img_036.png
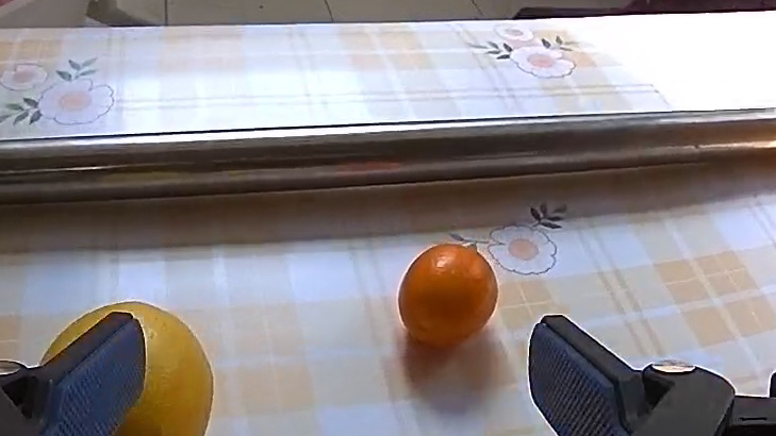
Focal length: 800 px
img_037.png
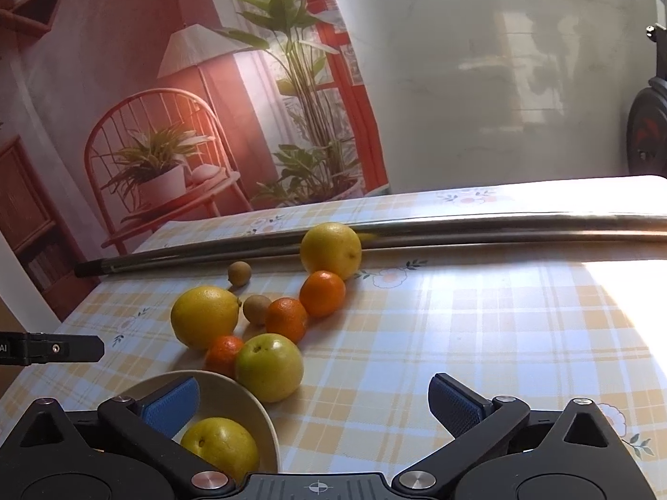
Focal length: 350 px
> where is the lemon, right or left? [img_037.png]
Left
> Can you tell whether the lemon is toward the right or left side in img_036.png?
Left
